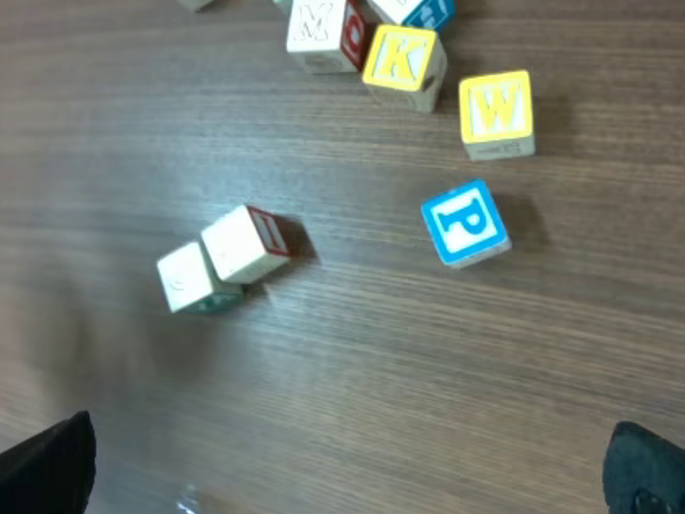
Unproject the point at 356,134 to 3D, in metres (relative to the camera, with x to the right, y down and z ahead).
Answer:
(0.008, -0.066, 0.285)

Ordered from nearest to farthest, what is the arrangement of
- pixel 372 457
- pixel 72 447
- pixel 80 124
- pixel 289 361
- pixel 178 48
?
pixel 72 447 → pixel 372 457 → pixel 289 361 → pixel 178 48 → pixel 80 124

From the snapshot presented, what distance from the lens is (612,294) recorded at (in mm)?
232

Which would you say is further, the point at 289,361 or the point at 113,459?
the point at 113,459

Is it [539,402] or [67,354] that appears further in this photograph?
[67,354]

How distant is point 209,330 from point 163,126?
0.437 feet

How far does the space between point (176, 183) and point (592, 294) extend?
24.2cm

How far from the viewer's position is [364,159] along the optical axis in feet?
0.926

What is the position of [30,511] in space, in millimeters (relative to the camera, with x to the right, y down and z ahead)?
(-46, 37, 78)

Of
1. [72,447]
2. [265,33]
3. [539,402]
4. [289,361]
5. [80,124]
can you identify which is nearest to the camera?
[72,447]

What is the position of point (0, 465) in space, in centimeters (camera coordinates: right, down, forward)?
(-4.7, 2.9, 7.4)

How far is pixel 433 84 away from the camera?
25.6 centimetres

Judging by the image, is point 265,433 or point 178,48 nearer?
point 265,433

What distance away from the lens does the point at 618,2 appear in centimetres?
24.2

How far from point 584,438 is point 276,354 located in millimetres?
157

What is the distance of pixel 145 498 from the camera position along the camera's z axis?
31.5 centimetres

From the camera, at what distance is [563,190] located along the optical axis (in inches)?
9.60

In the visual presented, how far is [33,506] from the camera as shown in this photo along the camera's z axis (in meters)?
0.078

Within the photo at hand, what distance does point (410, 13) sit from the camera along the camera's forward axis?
0.248m

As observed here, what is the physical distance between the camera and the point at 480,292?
0.254 meters

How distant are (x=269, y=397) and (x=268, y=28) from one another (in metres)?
0.213

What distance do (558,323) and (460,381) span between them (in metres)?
0.053

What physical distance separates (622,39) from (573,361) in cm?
14.9
